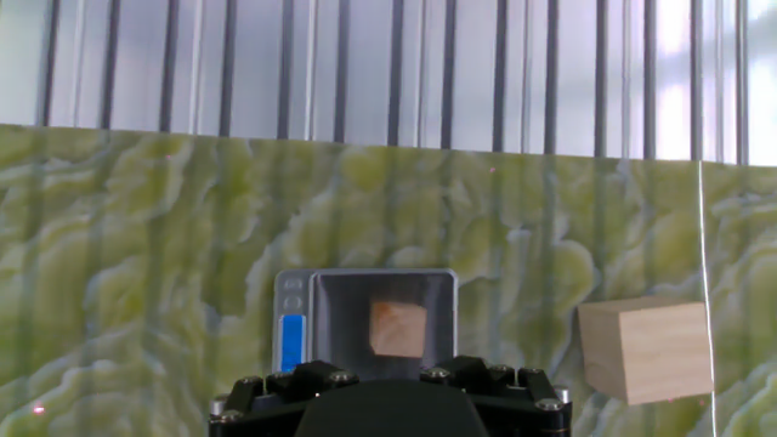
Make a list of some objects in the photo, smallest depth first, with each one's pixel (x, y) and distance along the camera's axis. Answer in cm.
1. wooden block: [396, 329], 34.8 cm
2. wooden block: [650, 348], 35.4 cm
3. gray digital scale: [321, 315], 37.6 cm

